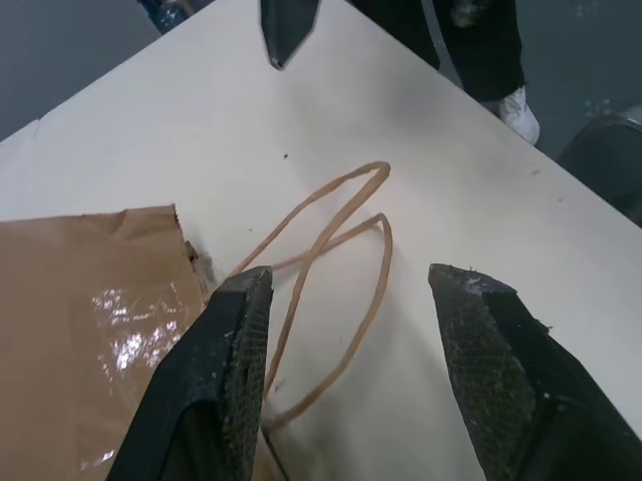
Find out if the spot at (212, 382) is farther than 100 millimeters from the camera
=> No
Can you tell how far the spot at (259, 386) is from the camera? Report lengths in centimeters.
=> 8.1 centimeters
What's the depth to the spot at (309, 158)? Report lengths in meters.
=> 0.244 meters
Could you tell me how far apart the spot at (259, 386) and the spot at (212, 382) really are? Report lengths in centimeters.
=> 2.2 centimeters
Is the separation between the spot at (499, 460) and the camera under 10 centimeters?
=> Yes
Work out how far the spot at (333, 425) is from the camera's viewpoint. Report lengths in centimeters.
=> 14.7 centimeters
